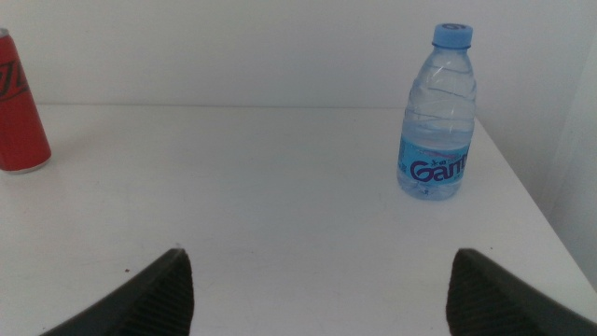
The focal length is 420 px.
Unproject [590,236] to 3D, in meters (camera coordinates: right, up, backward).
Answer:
(0.375, -0.083, -0.531)

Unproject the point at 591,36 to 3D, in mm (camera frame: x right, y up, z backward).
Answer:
(399, 178, -560)

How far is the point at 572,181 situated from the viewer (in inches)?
23.03

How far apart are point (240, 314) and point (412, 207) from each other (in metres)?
0.206

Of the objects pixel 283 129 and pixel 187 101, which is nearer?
pixel 283 129

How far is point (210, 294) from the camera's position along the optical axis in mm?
325

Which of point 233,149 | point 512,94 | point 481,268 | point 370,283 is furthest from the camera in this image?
point 512,94

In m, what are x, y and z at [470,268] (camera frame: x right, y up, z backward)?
(0.044, -0.024, -0.104)

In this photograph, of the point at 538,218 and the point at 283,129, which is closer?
the point at 538,218

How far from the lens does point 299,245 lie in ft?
1.227

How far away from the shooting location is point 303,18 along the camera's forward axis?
0.568m

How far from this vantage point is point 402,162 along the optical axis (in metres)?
0.425

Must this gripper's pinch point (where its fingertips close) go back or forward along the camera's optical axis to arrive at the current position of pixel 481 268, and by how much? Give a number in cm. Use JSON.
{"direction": "back", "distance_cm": 1.8}

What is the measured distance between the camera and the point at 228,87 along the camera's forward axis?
62.5cm

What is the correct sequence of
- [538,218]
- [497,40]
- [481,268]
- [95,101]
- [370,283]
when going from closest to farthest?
[481,268]
[370,283]
[538,218]
[497,40]
[95,101]

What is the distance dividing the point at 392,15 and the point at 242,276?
1.325 feet

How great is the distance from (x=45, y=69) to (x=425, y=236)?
0.583 meters

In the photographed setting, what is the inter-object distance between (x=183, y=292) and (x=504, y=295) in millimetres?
76

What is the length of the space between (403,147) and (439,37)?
10.7 cm

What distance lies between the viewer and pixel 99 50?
1.990 feet

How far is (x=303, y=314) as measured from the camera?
309mm

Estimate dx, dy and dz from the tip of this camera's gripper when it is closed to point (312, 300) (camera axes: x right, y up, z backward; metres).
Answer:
(0.008, -0.066, -0.201)

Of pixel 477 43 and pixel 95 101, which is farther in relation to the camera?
pixel 95 101

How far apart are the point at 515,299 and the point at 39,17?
2.230ft

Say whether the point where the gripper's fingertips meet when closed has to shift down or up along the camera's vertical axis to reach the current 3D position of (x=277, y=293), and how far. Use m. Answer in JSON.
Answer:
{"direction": "down", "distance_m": 0.063}

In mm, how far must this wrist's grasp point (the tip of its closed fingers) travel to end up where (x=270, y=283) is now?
225

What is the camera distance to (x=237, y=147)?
1.736 ft
